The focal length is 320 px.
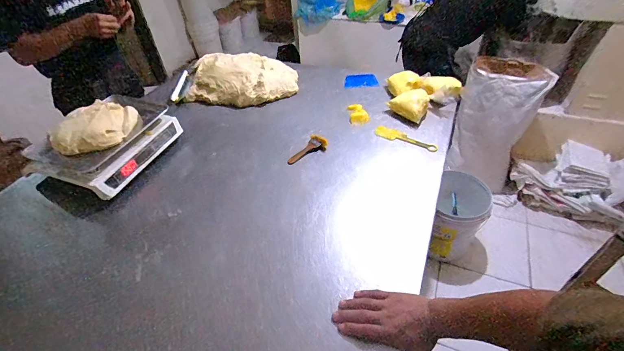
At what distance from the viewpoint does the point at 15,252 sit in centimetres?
70.5

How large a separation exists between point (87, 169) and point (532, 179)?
1.843 meters

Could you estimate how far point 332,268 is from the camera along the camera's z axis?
675 mm

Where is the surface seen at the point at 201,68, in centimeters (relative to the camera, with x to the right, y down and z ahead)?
(-40.1, -38.7, 116.7)

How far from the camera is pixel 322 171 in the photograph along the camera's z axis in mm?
895

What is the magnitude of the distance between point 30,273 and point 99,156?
0.310 m

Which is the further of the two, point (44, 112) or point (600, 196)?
point (44, 112)

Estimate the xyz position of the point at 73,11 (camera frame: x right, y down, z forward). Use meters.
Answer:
(-0.800, -0.551, 1.082)

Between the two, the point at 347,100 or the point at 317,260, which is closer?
the point at 317,260

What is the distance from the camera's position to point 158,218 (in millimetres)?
789

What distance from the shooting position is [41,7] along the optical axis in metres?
1.020

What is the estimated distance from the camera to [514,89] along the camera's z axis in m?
1.357

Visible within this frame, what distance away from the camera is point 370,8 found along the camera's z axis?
1.908 meters

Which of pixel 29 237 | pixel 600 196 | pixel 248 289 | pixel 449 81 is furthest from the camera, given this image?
pixel 600 196

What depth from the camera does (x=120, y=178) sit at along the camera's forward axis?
0.832 m

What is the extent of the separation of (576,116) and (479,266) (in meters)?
0.933

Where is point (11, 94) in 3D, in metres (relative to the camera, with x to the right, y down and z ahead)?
(-1.703, -0.457, 1.824)

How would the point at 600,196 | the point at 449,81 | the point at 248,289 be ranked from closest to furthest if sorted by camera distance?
the point at 248,289 < the point at 449,81 < the point at 600,196

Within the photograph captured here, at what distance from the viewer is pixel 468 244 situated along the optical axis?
1.489 meters

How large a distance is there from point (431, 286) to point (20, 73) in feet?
8.127

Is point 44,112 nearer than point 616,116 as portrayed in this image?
No

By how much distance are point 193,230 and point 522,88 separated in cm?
140.9

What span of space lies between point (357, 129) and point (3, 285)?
910 millimetres
